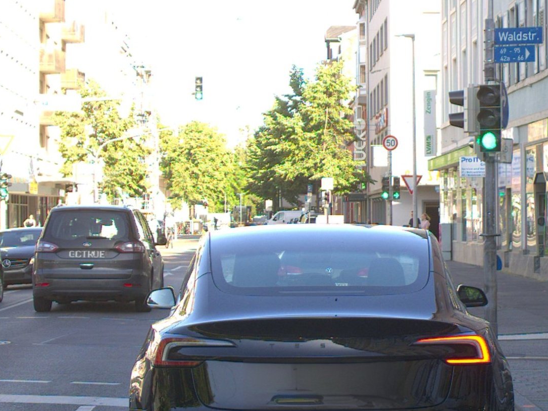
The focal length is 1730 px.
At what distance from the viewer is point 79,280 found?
26.4m

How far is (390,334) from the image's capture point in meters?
7.48

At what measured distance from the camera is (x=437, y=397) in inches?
293

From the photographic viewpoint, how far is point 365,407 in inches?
296

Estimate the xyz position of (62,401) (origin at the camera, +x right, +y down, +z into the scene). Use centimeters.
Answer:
(-169, 156, 1387)

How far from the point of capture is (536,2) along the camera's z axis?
43785mm

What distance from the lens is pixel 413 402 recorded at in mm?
7440

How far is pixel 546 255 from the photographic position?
4273 cm

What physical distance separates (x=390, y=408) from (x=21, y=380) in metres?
8.57

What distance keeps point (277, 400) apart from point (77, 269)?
63.0ft

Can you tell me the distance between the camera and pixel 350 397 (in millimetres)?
7432

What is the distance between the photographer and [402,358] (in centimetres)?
744

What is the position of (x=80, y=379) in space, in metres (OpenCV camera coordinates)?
(-1.75, 1.57, 15.70)

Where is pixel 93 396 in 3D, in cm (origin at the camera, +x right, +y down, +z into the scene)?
(-148, 156, 1421)

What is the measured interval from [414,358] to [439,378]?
0.47 ft
